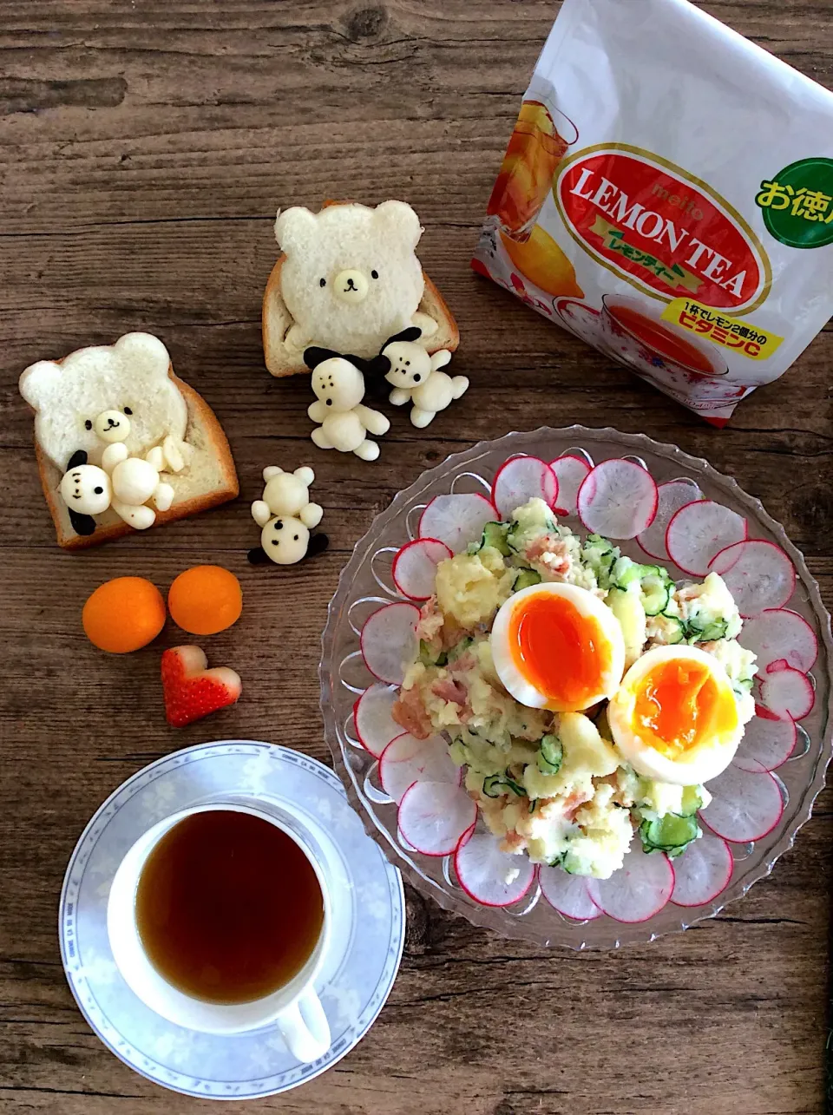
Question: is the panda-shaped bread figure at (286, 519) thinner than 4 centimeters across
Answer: Yes

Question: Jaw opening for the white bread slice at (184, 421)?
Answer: 8.3 centimeters

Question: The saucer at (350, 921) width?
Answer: 14.5 centimeters

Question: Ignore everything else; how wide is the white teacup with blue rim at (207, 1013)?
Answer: 8.7 centimeters

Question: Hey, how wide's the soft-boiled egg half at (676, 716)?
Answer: 4.8 centimeters

